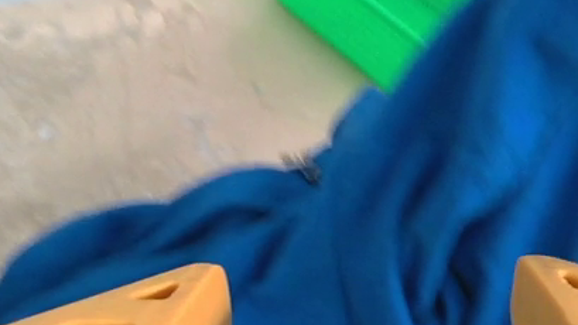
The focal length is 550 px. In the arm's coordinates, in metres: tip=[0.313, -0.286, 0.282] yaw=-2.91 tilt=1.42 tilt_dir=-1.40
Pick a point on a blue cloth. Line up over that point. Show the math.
Blue cloth: pixel (372, 273)
Where the gripper would land: below the picture
Gap right in the picture ≈ 0.027 m
Gap up in the picture ≈ 0.049 m
Picture right, in the arm's axes = (cos(yaw), sin(yaw)) = (cos(-2.91), sin(-2.91)) = (-0.973, -0.230)
Picture up, in the arm's axes = (-sin(yaw), cos(yaw)) = (0.230, -0.973)
Move = gap right × picture right + gap up × picture up = 0.027 × (-0.973, -0.230) + 0.049 × (0.230, -0.973) = (-0.015, -0.054) m
New position = tip + move = (0.313, -0.286) + (-0.015, -0.054) = (0.298, -0.340) m
Distance to move = √((-0.015)² + (-0.054)²) = 0.056 m
Lined up to begin with (within 0.02 m)? 0.056 ≥ 0.02, so no
